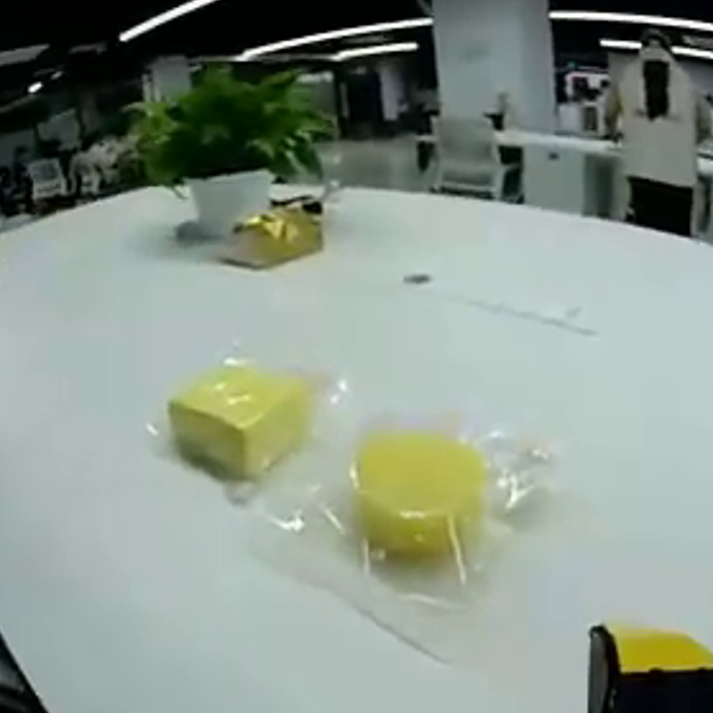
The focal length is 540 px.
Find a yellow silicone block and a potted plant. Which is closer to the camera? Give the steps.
Yellow silicone block: at (238, 420), depth ≈ 35.6 cm
Potted plant: at (233, 134), depth ≈ 84.3 cm
Comparison: 35.6 < 84.3
Closer: yellow silicone block
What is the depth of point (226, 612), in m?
0.27
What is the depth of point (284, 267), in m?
0.80
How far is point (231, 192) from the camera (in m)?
0.89
